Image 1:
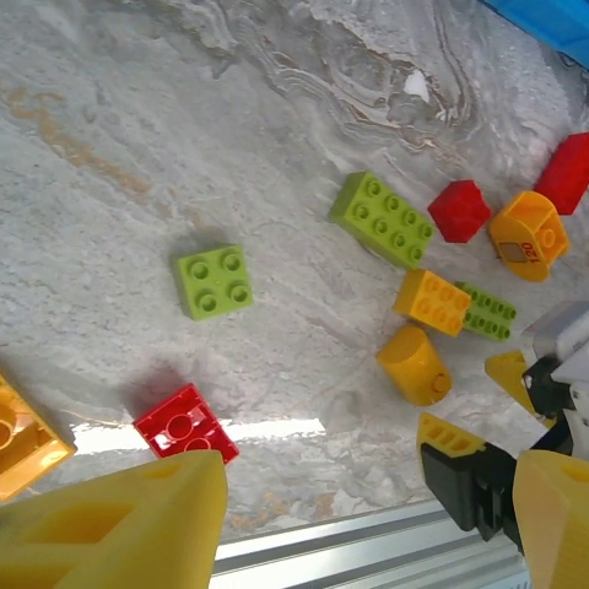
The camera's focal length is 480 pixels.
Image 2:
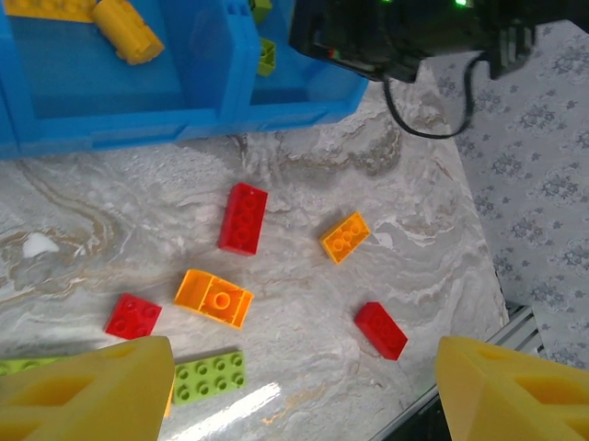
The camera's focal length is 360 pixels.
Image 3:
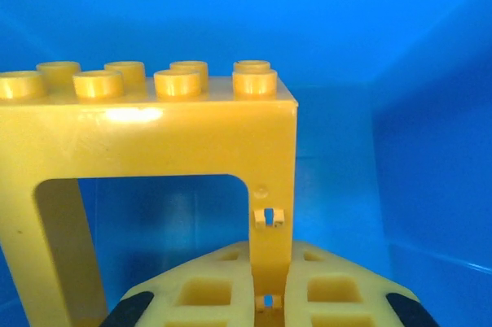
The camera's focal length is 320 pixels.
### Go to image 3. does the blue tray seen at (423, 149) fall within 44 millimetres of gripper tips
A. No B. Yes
A.

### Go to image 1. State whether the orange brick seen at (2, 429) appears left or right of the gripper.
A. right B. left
B.

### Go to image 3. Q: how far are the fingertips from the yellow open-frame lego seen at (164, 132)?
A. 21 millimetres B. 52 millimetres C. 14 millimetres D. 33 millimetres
B.

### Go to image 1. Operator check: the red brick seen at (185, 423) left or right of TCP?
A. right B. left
B.

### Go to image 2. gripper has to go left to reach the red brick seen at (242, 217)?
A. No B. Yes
B.

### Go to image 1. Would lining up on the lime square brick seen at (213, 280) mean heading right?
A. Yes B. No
B.

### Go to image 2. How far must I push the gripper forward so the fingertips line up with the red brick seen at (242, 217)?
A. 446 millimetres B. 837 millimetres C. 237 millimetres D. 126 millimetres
C.

